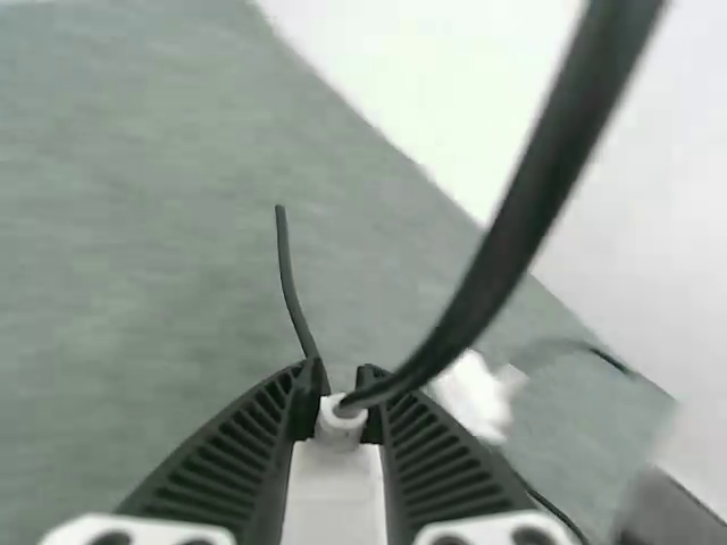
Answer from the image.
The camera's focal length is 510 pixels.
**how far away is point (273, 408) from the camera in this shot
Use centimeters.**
10.6cm

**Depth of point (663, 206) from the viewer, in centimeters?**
52.8cm

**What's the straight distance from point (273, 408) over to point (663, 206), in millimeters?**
537mm

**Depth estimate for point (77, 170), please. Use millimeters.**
329mm

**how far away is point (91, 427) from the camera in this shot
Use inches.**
10.0in

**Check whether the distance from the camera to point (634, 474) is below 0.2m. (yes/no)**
No

